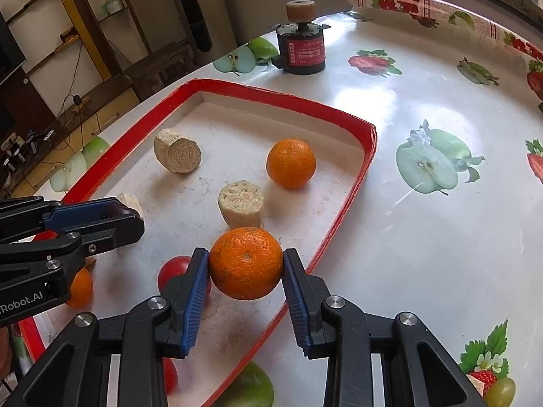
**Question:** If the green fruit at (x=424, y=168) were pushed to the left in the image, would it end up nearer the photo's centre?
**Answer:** yes

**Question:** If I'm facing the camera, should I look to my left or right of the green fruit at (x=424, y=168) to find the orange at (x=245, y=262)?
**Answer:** right

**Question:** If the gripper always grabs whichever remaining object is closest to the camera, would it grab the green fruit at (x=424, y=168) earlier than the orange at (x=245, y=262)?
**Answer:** no

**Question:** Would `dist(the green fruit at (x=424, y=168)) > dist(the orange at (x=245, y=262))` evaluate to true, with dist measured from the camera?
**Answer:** yes

